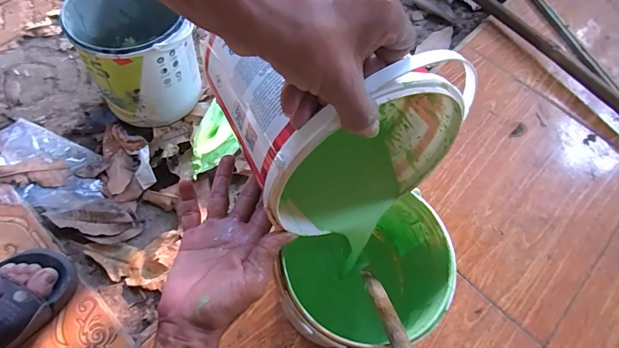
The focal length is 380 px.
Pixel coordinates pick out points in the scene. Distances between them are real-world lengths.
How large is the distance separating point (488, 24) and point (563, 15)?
0.172 metres

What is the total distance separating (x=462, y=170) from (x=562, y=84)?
310mm

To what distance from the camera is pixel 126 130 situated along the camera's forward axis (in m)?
0.663

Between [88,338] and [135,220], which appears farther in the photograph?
[135,220]

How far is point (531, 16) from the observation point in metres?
0.856

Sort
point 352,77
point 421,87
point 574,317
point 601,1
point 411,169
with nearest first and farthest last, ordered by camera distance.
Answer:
1. point 352,77
2. point 421,87
3. point 411,169
4. point 574,317
5. point 601,1

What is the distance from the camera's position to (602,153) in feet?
2.384

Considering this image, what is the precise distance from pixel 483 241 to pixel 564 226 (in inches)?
5.67

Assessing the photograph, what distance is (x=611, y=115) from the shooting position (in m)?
0.757

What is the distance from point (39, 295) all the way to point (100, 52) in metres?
0.335

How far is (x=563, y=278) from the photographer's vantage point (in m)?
0.614

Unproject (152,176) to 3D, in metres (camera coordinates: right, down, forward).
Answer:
(-0.258, 0.004, 0.610)

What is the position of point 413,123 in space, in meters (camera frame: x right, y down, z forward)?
(0.105, -0.052, 0.396)

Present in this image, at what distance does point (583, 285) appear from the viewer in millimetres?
612

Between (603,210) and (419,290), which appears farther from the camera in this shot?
(603,210)

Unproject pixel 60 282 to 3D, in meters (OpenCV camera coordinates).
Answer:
(-0.340, 0.148, 0.503)

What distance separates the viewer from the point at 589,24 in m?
0.855

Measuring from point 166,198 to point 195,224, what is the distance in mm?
274

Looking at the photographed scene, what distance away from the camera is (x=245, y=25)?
17.5cm

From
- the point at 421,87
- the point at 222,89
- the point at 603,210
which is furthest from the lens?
the point at 603,210

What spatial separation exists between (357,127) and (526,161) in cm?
57.2

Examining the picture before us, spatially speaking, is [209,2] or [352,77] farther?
[352,77]

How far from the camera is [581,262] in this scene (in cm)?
62.7
